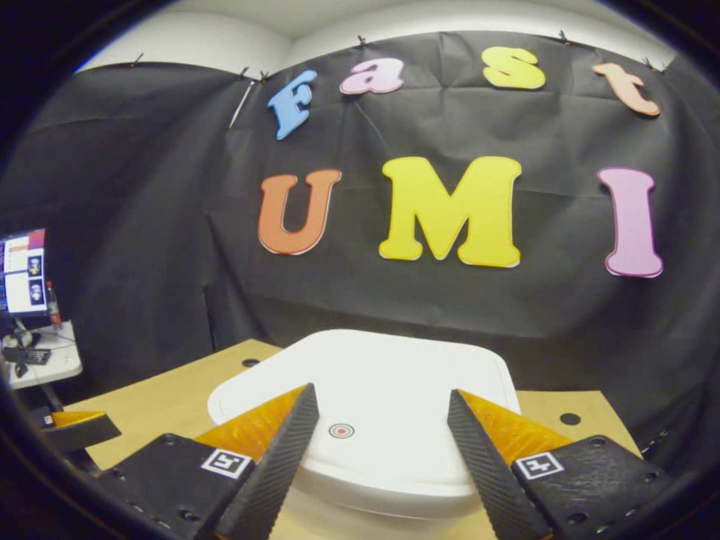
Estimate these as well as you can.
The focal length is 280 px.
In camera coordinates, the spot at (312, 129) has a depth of 80.1 cm.
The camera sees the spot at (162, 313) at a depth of 84.9 cm.
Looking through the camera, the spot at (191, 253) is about 94.6 cm away.
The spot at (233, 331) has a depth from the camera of 98.9 cm.
